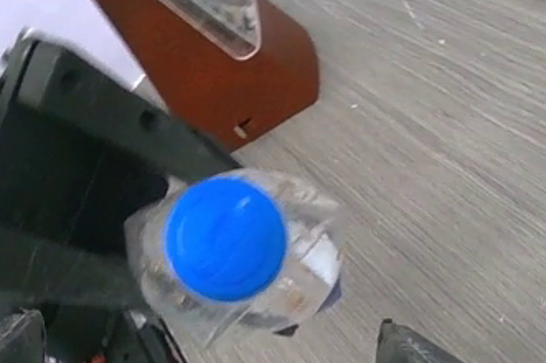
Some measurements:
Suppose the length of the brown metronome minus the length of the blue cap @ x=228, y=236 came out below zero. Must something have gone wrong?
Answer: yes
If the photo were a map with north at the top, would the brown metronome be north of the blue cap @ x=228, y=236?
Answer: yes
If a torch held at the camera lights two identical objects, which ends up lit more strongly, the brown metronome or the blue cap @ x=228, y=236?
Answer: the blue cap
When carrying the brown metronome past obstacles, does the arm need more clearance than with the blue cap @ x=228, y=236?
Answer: yes
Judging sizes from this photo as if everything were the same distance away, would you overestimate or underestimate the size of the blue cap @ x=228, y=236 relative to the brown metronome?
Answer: overestimate
